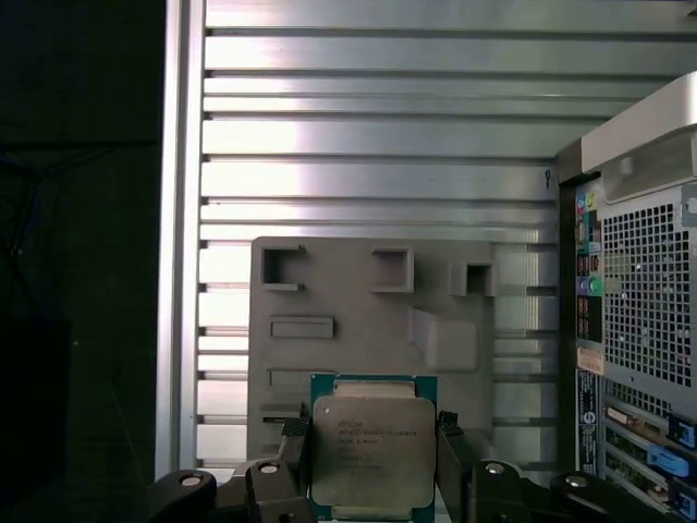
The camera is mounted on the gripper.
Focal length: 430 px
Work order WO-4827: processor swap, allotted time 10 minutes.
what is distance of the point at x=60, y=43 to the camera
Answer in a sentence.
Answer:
That's 1.246 metres.
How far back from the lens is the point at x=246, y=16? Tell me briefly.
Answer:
Somewhere near 0.404 metres.
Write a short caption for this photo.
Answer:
A gripper holds a computer processor above a grey fixture on a ribbed metal surface.
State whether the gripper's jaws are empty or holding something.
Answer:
The gripper's jaws are holding something between them.
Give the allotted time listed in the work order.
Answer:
The allotted time is 10 minutes.
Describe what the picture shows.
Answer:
A black gripper holds a square processor with a metal lid over a grey fixture plate on a ribbed metal table, with part of a computer case at the right.
